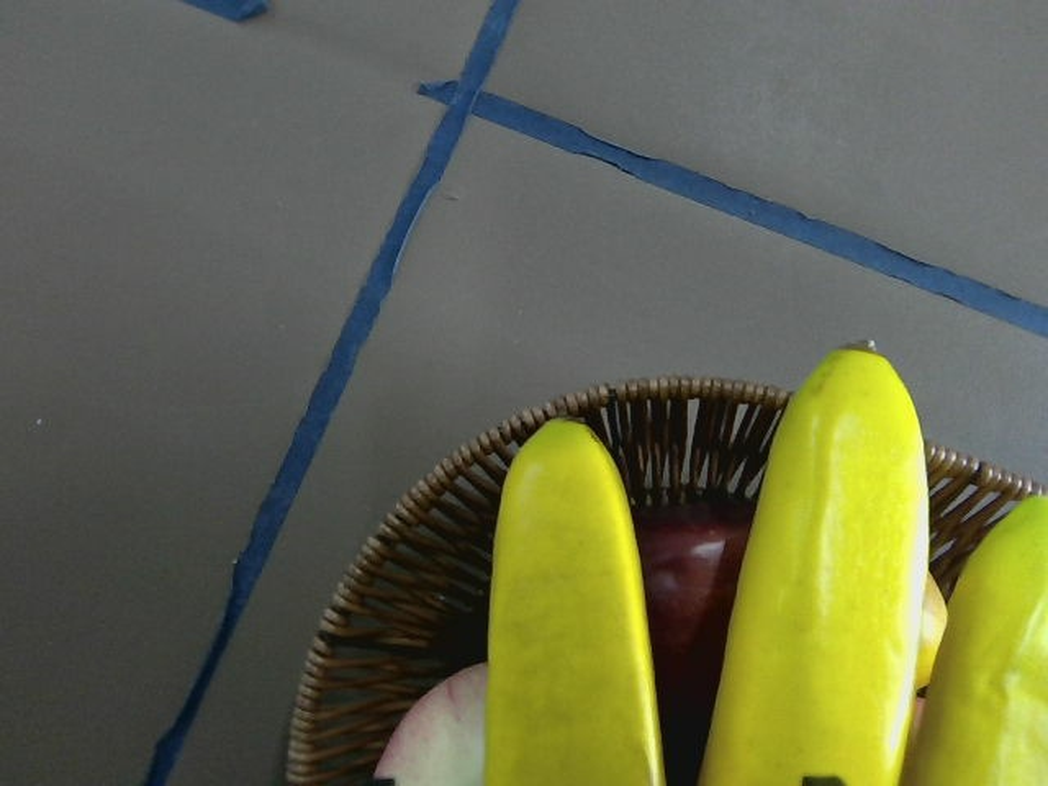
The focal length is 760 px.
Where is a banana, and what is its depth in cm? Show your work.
Pixel: (573, 713)
Edge pixels: (492, 602), (644, 602)
Size in the image = 644 − 492 = 152 px
True size ≈ 3.5 cm
Distance = focal length × true size / size in the image = 760 × 3.5 / 152 = 17.5 cm
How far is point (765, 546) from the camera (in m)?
0.175
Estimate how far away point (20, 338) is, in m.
0.283
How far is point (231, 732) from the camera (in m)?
0.265
